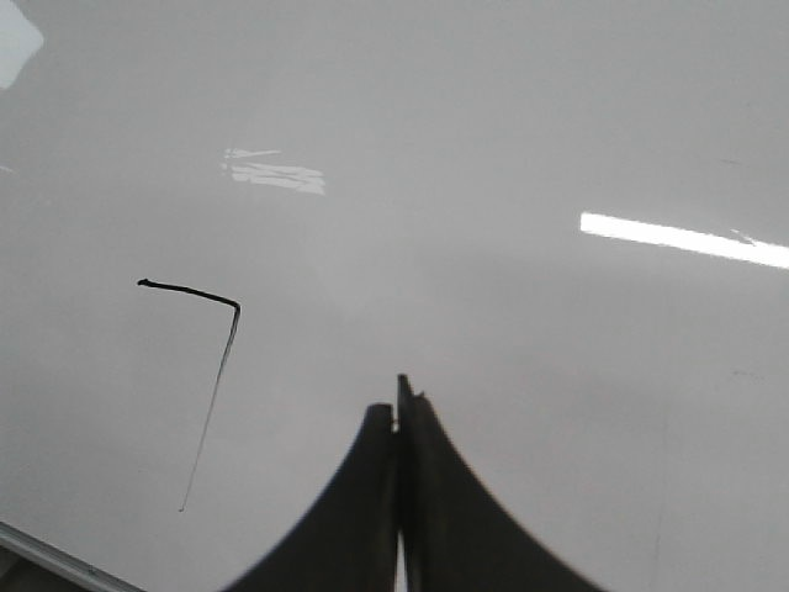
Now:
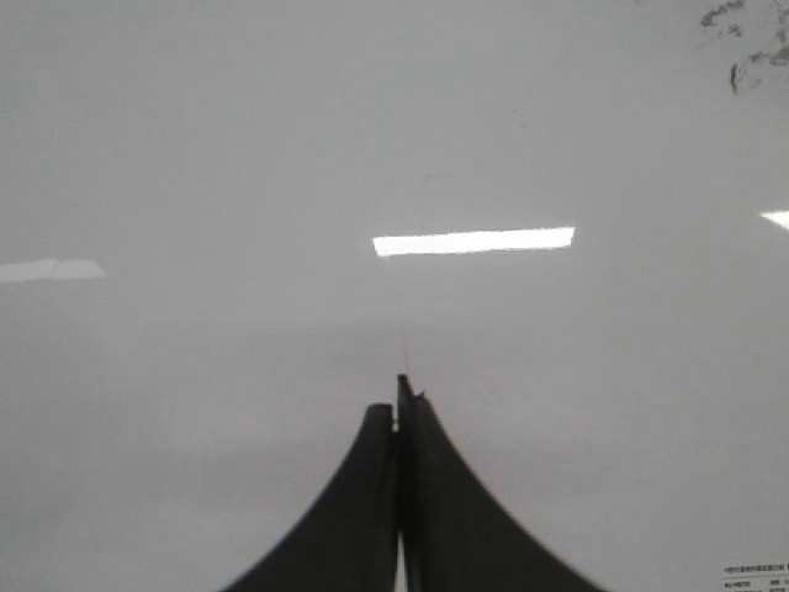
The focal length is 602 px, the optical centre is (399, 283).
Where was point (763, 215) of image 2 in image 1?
out of view
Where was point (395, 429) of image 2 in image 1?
on the gripper
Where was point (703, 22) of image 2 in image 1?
out of view
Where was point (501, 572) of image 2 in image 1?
on the gripper
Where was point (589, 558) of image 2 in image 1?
out of view
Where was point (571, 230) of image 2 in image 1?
out of view
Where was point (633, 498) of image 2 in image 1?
out of view
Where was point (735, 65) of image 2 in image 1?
out of view
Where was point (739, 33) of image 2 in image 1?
out of view
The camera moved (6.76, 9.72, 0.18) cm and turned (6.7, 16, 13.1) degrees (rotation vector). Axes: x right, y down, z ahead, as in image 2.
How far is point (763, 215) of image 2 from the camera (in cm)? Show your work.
Same point in image 1: out of view, so can't triangulate
Depth by eye ~ 29.4 cm
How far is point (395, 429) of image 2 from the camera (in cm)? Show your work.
Same point in image 1: it moves with the camera, so can't triangulate
Depth by eye ~ 10.4 cm
